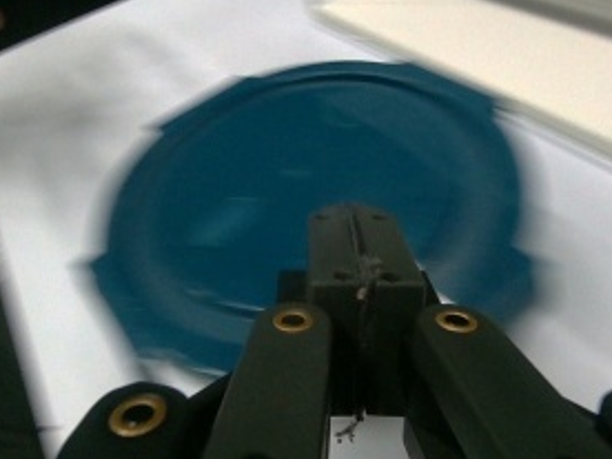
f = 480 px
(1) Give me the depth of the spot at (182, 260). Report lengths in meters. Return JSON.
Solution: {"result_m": 0.153}
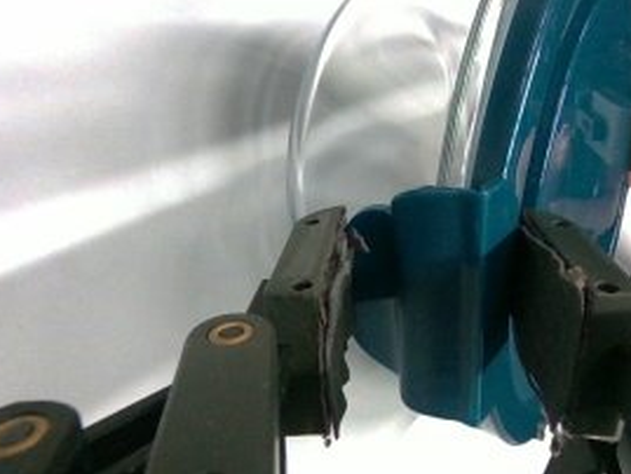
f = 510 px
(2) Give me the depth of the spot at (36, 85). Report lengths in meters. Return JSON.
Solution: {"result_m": 0.142}
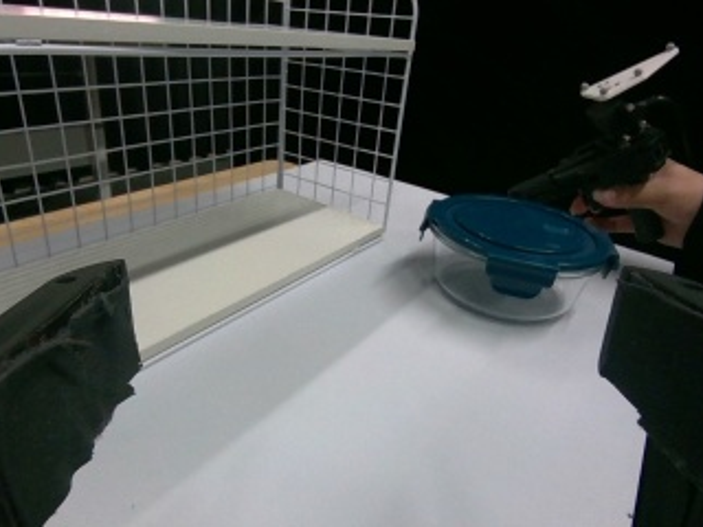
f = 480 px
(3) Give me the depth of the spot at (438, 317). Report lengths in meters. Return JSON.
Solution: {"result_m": 0.398}
